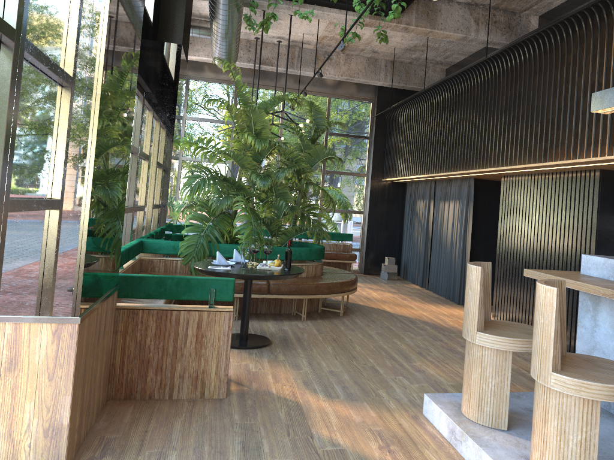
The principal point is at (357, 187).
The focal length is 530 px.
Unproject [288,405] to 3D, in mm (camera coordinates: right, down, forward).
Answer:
(-487, 1536, 3742)

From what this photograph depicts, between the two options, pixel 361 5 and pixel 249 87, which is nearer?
pixel 361 5

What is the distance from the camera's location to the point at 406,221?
11.2 m

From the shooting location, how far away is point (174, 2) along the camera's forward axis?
660 centimetres

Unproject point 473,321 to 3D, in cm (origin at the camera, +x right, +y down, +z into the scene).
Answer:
(73, 85, 335)

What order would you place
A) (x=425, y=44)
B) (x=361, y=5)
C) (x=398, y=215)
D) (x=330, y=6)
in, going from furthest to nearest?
1. (x=398, y=215)
2. (x=425, y=44)
3. (x=330, y=6)
4. (x=361, y=5)

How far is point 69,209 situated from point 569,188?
517cm

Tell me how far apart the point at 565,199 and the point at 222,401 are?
171 inches

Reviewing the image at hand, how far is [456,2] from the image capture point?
297 inches

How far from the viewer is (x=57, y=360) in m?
2.62

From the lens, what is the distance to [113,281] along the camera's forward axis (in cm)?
348

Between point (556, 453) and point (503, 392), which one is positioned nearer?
point (556, 453)

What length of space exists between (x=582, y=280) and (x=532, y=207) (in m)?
3.27

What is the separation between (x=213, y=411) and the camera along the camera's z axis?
11.6 feet

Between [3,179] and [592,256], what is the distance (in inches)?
149

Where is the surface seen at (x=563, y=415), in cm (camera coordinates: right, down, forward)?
(98, 109, 253)

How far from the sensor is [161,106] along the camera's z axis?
6541mm

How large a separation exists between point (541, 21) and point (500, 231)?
3.13 meters

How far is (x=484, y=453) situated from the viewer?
2.92 meters

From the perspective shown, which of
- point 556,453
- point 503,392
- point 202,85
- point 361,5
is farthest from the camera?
point 202,85

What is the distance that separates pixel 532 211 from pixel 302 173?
313cm

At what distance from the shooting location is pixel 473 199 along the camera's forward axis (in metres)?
8.30

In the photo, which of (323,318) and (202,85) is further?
(202,85)
